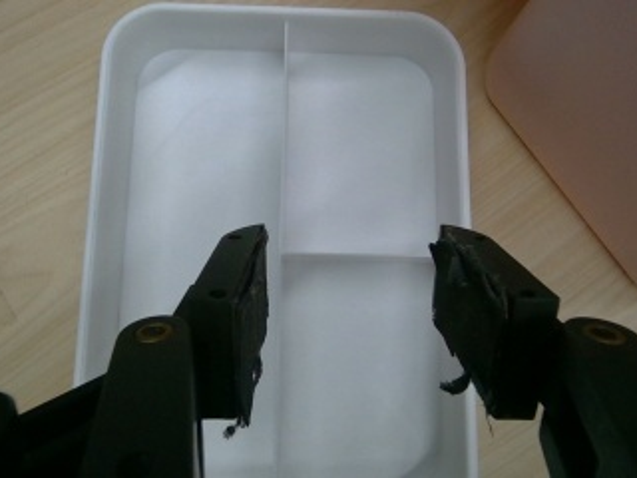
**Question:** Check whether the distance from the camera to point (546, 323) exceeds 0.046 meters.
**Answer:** Yes.

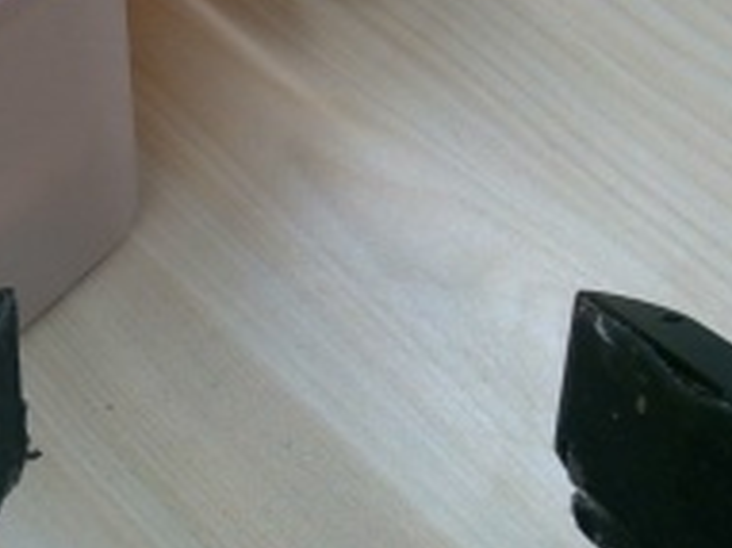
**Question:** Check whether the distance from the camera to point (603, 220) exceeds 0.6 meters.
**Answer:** No.

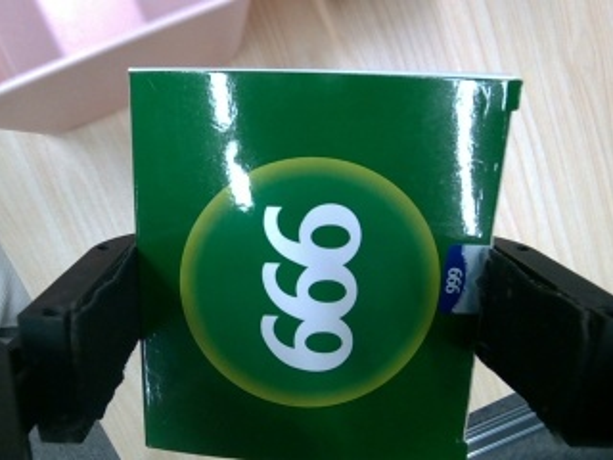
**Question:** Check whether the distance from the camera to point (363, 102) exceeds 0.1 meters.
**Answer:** No.

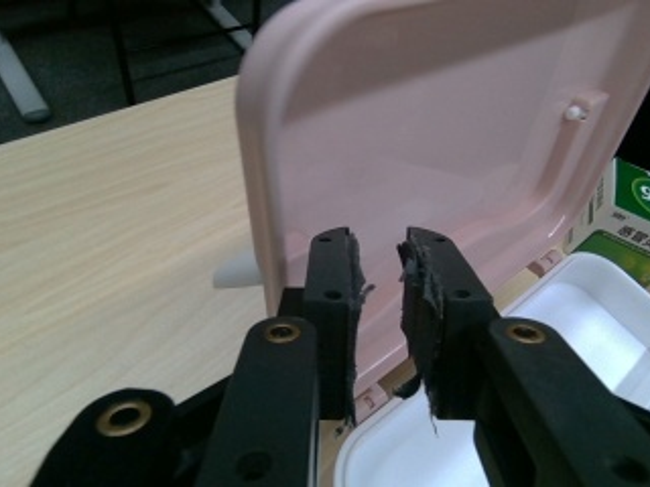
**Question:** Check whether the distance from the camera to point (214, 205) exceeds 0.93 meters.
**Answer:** No.

